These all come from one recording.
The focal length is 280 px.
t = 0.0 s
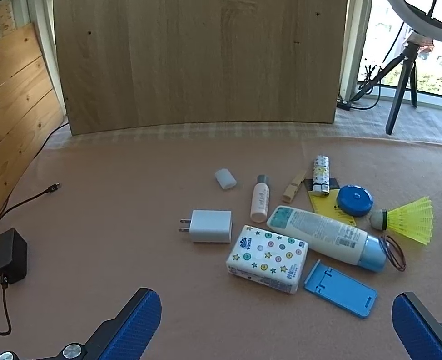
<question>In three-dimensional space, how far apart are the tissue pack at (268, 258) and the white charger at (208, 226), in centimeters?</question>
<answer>8.1 centimeters</answer>
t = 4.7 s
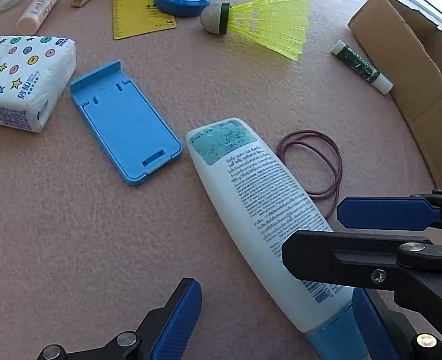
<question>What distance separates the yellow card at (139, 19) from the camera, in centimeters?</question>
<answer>19.1 centimeters</answer>
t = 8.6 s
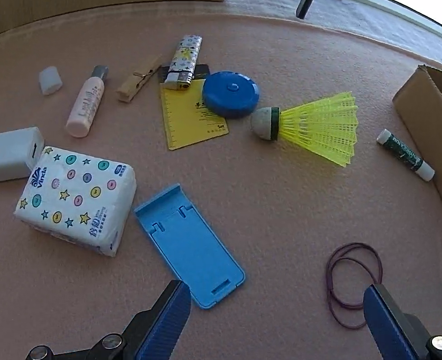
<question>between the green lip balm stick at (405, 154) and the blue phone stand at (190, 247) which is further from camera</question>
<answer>The green lip balm stick</answer>
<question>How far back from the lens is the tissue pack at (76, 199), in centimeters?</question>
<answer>15.3 centimeters</answer>
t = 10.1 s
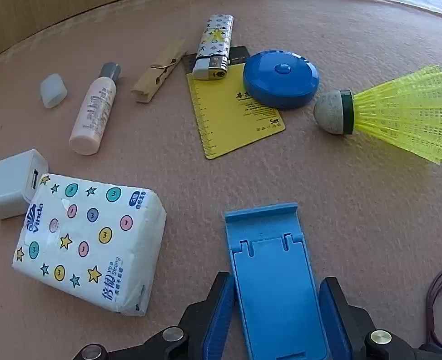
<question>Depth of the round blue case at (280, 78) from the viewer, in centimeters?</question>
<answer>16.4 centimeters</answer>
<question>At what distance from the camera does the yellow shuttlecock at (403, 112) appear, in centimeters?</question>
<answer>12.2 centimeters</answer>
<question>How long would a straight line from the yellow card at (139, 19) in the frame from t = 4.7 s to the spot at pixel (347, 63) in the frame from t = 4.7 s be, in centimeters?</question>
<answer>19.4 centimeters</answer>
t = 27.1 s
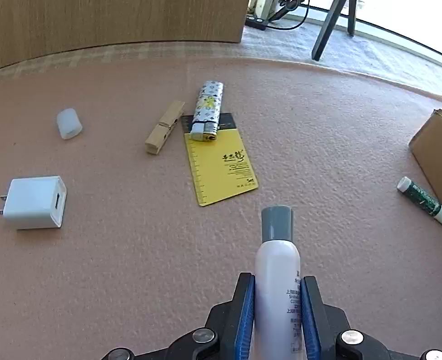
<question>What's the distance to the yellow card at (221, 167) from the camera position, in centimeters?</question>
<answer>23.2 centimeters</answer>
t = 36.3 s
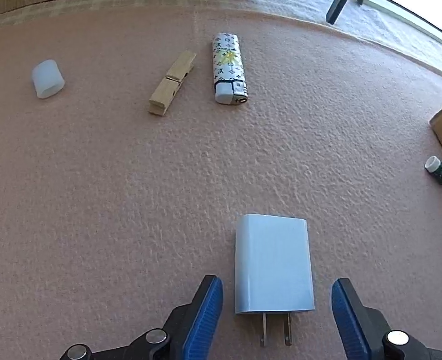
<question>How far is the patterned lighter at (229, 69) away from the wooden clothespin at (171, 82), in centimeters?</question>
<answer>4.7 centimeters</answer>
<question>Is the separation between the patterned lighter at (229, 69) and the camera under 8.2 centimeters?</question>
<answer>Nope</answer>
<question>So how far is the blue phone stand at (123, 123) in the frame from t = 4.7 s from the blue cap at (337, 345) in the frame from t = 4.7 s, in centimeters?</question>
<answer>15.8 centimeters</answer>
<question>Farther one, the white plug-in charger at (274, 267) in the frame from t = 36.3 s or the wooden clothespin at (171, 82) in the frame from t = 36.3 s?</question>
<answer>The wooden clothespin</answer>
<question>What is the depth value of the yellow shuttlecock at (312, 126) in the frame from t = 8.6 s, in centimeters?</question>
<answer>19.6 centimeters</answer>
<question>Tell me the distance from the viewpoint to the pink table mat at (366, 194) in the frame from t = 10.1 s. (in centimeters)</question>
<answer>13.8 centimeters</answer>
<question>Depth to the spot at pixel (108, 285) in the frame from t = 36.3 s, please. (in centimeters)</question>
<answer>12.4 centimeters</answer>
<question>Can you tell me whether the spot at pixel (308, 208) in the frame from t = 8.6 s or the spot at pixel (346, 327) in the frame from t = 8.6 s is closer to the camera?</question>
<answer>The spot at pixel (346, 327) in the frame from t = 8.6 s</answer>
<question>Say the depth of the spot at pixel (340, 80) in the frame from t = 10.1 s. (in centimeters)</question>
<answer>18.2 centimeters</answer>
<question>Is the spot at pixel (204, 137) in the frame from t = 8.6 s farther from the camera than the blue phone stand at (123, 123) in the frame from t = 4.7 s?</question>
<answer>Yep</answer>
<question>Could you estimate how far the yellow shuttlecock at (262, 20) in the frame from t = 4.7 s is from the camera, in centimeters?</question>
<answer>18.0 centimeters</answer>
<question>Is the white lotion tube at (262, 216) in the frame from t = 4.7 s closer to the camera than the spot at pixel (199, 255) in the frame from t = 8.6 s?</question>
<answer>Yep</answer>
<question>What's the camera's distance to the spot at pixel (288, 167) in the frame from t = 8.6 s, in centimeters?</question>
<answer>21.6 centimeters</answer>
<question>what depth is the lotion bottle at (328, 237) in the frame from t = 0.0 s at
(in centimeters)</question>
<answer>28.4 centimeters</answer>
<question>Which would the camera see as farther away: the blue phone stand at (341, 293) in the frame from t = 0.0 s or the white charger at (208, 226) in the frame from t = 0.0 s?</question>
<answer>The white charger</answer>
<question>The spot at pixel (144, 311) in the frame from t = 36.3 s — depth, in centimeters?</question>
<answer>12.1 centimeters</answer>
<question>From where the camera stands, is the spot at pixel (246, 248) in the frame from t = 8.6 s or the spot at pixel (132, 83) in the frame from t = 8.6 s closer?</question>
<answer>The spot at pixel (246, 248) in the frame from t = 8.6 s</answer>
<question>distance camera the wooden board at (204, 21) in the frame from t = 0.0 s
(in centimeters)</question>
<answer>42.6 centimeters</answer>
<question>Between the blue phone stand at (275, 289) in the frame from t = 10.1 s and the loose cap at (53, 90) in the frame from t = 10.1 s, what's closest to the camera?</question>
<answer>The blue phone stand</answer>
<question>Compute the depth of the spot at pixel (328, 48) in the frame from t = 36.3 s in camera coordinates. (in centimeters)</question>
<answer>27.2 centimeters</answer>
